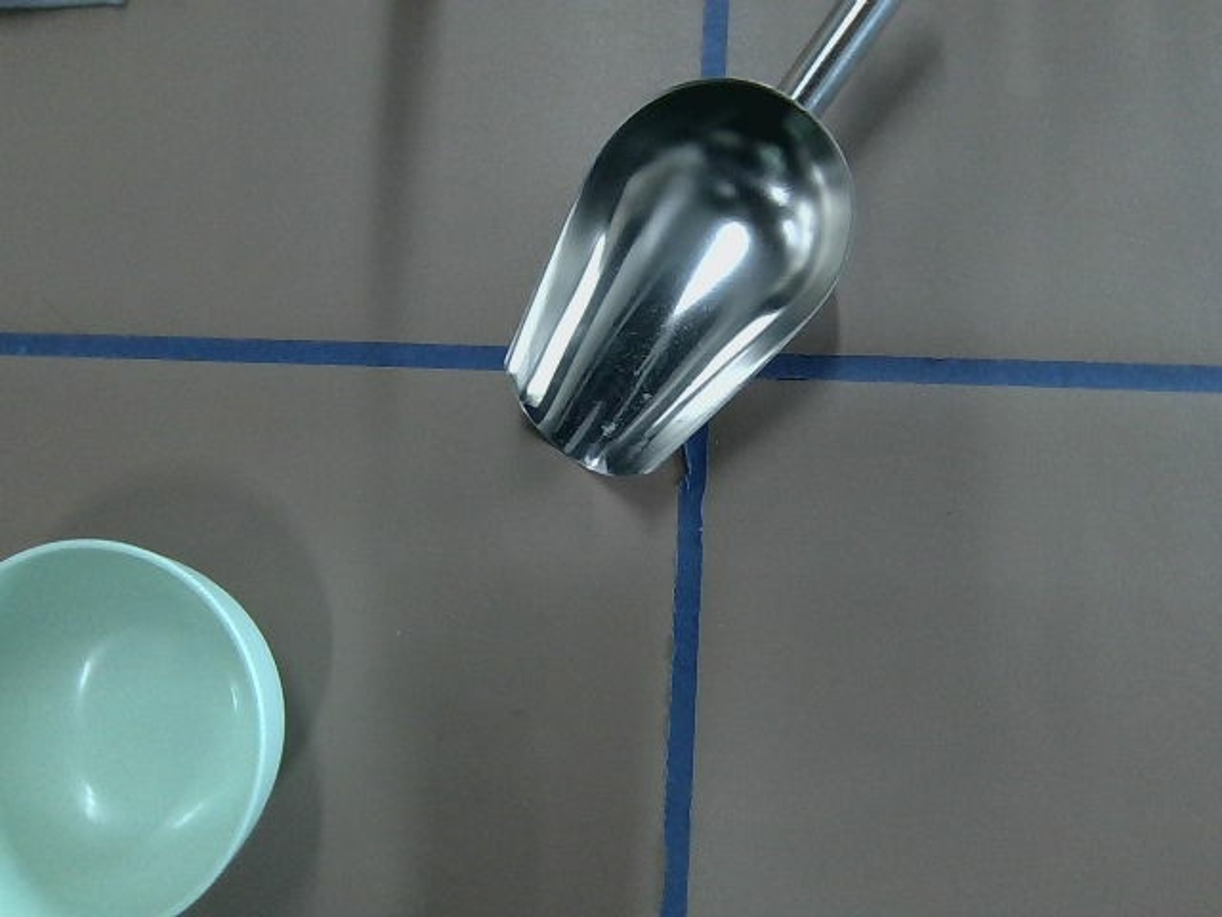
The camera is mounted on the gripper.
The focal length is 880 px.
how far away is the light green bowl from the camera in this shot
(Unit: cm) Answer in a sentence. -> From the look of it, the light green bowl is 35.5 cm from the camera.
